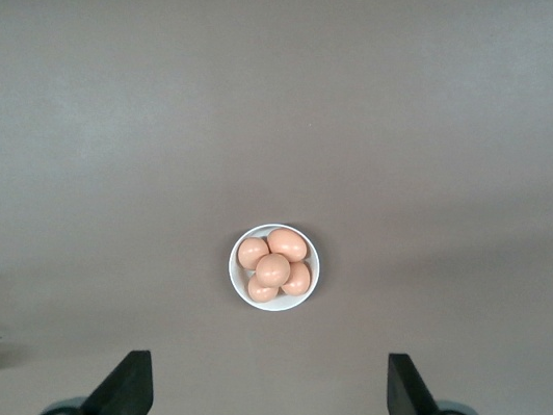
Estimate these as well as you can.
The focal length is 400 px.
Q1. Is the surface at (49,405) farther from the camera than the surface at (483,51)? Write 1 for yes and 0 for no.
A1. 1

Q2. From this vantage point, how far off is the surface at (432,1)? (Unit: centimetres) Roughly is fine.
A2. 52 cm

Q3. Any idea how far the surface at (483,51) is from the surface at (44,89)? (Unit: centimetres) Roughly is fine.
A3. 59 cm

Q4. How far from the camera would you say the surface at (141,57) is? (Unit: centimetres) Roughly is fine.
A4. 55 cm

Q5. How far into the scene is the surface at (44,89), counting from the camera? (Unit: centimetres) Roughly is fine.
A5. 56 cm

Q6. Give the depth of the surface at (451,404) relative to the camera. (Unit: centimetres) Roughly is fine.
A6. 59 cm

